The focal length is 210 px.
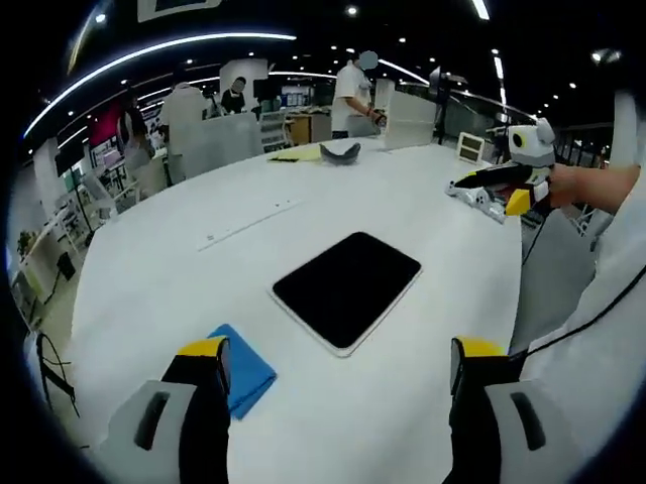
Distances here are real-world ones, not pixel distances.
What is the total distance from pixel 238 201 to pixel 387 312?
50.8cm

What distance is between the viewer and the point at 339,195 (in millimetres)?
605

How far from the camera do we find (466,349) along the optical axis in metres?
0.083

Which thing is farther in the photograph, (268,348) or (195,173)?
(195,173)

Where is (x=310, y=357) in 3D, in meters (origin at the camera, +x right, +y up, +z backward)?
(-0.031, -0.140, -0.244)

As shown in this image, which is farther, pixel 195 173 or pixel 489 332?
pixel 195 173

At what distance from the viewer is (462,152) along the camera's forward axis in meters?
1.161

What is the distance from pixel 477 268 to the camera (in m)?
0.370

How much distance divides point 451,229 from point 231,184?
0.724 meters

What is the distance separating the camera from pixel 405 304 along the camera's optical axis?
1.019ft

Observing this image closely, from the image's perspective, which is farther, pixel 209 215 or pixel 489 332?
pixel 209 215

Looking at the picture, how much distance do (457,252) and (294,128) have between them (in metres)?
4.785

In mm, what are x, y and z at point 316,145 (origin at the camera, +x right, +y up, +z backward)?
(-106, 593, -1151)

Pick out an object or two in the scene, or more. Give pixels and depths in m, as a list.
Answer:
- white bench [202,202]: 0.586 m

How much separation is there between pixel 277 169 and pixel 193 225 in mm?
431

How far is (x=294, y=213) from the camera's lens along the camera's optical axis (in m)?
0.516

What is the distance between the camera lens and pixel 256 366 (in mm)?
214

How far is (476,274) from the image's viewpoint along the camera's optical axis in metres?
0.357
